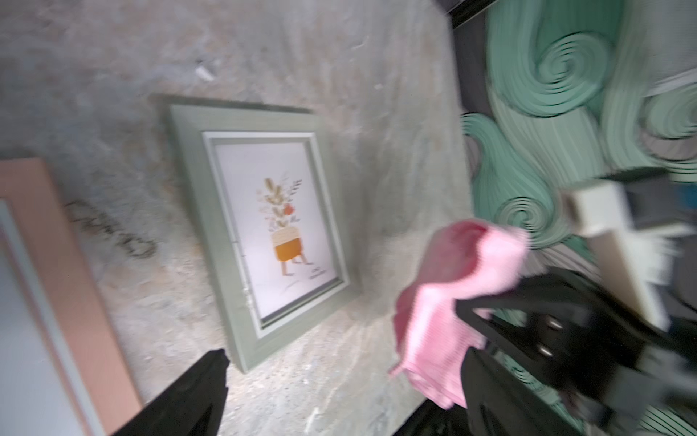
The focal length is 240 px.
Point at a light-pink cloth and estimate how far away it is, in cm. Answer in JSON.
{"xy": [452, 294], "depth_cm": 18.8}
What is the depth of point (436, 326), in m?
0.203
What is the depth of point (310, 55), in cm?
28.4
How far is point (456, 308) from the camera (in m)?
0.196
